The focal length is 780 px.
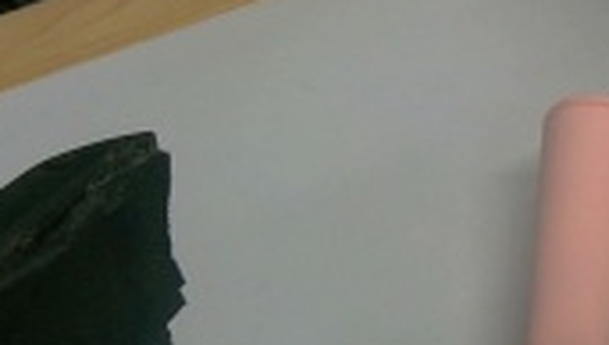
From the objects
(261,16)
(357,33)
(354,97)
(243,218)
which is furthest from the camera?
(261,16)

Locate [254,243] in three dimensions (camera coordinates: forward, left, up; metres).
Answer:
(0.264, 0.015, -0.023)

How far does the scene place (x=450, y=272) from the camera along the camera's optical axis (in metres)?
0.236

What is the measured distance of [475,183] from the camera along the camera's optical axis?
25.6 cm

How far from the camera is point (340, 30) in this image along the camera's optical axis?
329mm

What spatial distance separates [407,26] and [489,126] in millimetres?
69

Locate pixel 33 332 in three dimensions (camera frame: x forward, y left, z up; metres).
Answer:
(0.073, 0.022, -0.014)

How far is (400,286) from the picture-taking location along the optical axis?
0.237 m

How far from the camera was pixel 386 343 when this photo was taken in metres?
0.226

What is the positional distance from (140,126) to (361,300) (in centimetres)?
12.6

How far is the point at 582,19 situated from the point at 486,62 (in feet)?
0.149

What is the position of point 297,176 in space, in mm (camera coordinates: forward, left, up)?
(279, 1, -1)

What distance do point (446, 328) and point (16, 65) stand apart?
0.262m

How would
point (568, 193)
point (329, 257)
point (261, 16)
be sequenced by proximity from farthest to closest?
1. point (261, 16)
2. point (329, 257)
3. point (568, 193)

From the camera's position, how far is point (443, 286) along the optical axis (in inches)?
9.16

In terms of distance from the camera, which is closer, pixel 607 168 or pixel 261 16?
pixel 607 168

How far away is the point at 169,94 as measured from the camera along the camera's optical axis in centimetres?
32.6

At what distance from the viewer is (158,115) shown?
31.9 cm

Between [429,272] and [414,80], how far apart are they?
0.293 feet

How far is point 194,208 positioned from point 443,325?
0.331 feet

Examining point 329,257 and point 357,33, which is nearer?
point 329,257

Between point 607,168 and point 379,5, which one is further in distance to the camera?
point 379,5

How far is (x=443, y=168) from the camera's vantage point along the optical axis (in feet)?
0.865
